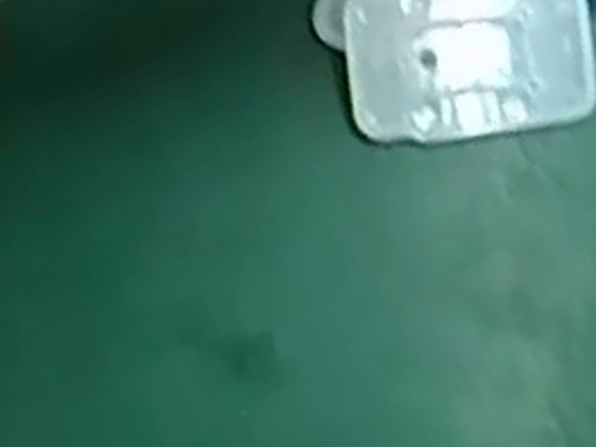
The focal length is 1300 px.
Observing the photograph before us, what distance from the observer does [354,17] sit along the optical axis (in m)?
0.381

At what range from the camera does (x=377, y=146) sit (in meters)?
0.375

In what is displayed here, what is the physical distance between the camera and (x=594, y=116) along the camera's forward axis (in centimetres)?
38.6

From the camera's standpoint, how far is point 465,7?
15.18 inches

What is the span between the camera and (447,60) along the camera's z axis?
15.00 inches

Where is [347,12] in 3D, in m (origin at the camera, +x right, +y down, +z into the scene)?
(0.013, -0.060, 0.381)

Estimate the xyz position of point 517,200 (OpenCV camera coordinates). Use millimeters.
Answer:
(60, -6, 373)

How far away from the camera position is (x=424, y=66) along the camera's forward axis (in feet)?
1.246

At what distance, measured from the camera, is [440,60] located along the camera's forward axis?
0.380m

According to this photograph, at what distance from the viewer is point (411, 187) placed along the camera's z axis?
37.2 cm

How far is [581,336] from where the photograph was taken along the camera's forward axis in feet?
1.189

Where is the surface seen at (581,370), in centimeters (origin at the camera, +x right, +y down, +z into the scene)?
(7.5, 4.0, 36.0)
